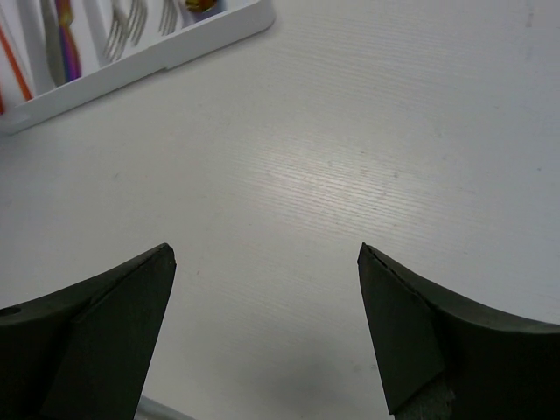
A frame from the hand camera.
<question>how far away is the spot at (9, 197) from the camera in this shot
In inches, please.</question>
<answer>15.7</answer>
<question>When you look at this photo, can you tell me which of the two, the spot at (406, 35) or the spot at (391, 339), is positioned farther away from the camera that took it?</question>
<answer>spot at (406, 35)</answer>
<question>Please identify which of the spot at (33, 208) and the spot at (535, 242) is nearest the camera.</question>
<answer>spot at (535, 242)</answer>
<question>How far off is the spot at (472, 269) from whoever took this picture in inches?</question>
<answer>12.1</answer>
<question>What depth does the camera see the spot at (332, 79) at in inches?</question>
<answer>13.9</answer>
